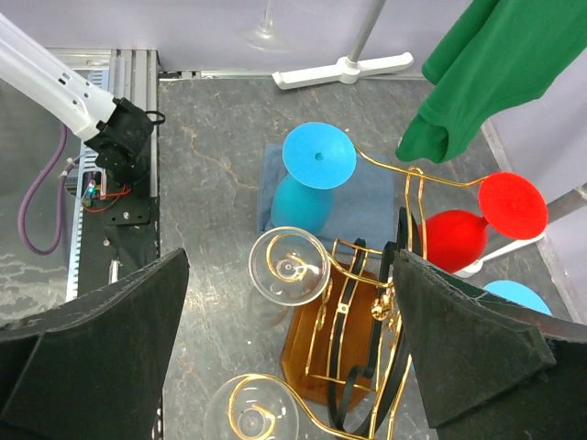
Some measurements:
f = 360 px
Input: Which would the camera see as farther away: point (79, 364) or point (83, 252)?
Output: point (83, 252)
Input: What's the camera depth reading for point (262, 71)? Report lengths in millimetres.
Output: 815
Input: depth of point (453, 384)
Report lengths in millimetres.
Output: 95
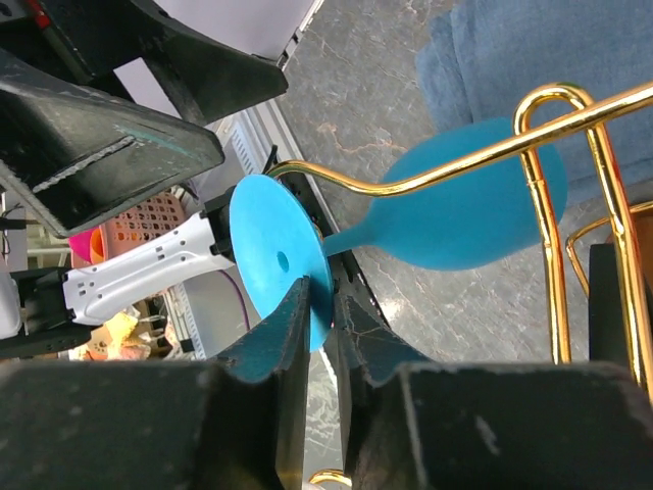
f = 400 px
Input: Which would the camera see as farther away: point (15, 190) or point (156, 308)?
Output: point (156, 308)
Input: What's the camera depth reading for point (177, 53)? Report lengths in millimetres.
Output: 226
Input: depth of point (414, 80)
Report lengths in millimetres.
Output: 424
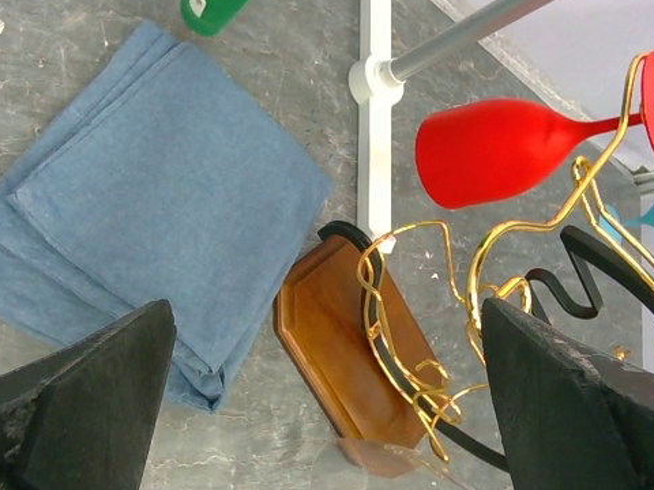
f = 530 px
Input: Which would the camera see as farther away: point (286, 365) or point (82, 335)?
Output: point (286, 365)
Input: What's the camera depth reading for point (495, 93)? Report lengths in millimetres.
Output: 721
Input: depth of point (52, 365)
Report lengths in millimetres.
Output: 99
